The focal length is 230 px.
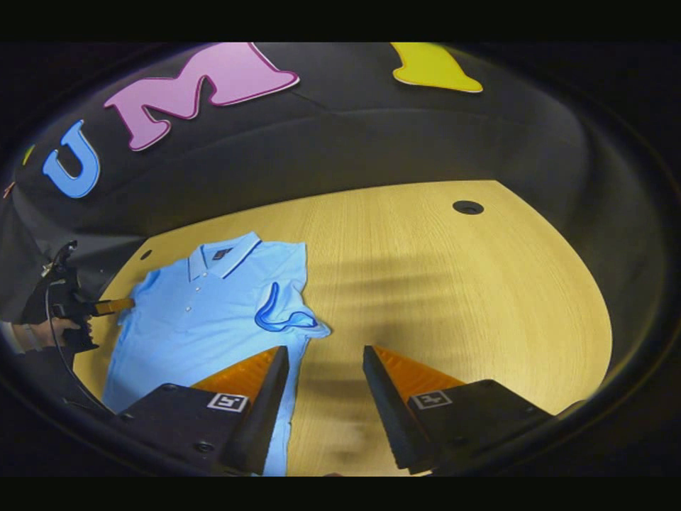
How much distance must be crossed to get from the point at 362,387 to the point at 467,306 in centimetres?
16.3

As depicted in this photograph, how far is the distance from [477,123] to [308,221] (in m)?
0.466

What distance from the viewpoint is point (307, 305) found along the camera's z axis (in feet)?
0.962

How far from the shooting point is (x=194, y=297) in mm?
342

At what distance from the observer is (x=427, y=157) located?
449mm

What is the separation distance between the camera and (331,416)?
16.7 centimetres

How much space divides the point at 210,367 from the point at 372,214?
0.410m

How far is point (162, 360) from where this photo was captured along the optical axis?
0.232 m

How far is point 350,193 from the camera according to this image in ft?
1.753

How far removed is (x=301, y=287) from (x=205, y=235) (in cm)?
39.5

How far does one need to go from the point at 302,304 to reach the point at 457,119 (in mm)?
507

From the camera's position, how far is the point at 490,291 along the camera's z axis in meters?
0.248

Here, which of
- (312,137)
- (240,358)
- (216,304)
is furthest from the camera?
(312,137)

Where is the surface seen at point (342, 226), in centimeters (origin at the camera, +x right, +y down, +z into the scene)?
(0.5, -6.3, 43.0)

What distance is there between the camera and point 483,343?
0.645 ft

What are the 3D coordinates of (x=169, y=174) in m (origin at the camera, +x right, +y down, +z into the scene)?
(-0.435, -0.246, 0.426)

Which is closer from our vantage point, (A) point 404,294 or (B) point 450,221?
(A) point 404,294

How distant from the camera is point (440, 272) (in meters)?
0.293

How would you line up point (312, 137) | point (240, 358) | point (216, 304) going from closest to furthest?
1. point (240, 358)
2. point (216, 304)
3. point (312, 137)

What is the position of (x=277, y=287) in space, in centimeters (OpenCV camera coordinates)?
(-9.2, 5.2, 31.6)

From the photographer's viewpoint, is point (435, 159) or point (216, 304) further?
point (435, 159)

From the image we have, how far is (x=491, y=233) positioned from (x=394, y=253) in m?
0.184

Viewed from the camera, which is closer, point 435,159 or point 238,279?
point 238,279
